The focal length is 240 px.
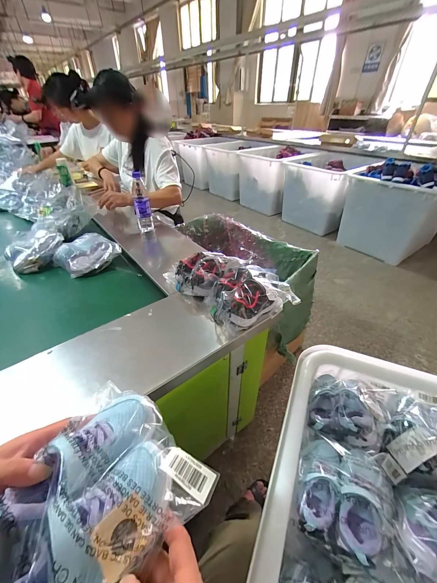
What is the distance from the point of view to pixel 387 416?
1.599 feet

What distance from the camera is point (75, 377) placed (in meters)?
0.52

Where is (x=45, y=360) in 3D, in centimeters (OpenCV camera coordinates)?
(-38.6, 15.3, 52.8)

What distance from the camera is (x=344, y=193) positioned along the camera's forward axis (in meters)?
2.21

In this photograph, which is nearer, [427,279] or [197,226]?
[197,226]

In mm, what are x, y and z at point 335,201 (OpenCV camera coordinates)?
(1137, -875, 2330)

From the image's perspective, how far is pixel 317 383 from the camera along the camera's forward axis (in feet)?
1.89

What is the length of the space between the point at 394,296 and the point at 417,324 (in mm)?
323

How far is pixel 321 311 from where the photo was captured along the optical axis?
1659 mm

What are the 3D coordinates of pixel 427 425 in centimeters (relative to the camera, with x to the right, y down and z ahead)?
(38.6, 24.7, 43.5)

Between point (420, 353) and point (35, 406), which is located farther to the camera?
point (420, 353)

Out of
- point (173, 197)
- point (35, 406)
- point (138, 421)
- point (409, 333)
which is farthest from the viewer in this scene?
point (409, 333)

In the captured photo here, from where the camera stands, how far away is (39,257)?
0.84m

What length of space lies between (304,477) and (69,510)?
0.38 metres

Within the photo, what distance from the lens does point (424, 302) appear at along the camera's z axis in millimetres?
1770

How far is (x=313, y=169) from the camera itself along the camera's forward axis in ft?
7.51

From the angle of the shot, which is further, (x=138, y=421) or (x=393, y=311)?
(x=393, y=311)

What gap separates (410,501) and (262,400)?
0.82 metres

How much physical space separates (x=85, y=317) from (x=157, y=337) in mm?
262

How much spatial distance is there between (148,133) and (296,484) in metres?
1.31

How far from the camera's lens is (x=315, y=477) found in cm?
40.4

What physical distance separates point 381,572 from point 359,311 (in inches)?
60.18

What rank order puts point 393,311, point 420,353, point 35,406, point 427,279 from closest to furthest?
point 35,406, point 420,353, point 393,311, point 427,279
